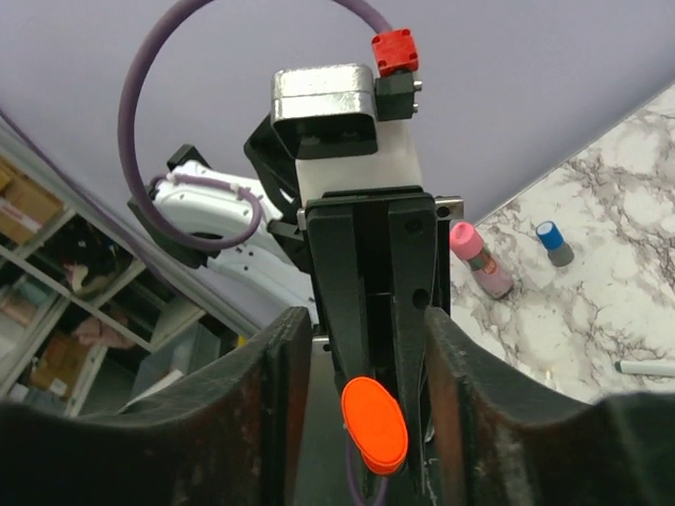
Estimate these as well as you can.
Q1. What depth does the camera see the spot at (x=317, y=62) at?
A1. around 69.1 cm

Q2. The spot at (x=40, y=285) or the spot at (x=363, y=119), which one's closer?
A2. the spot at (x=363, y=119)

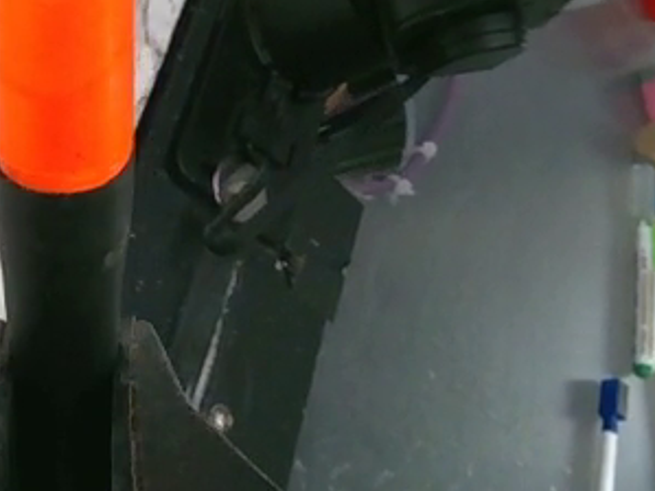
Q3. What depth does the camera see the spot at (x=349, y=255) at?
A3. around 46.5 cm

Q4. The spot at (x=75, y=371) or the spot at (x=123, y=472), which one's closer?
A4. the spot at (x=123, y=472)

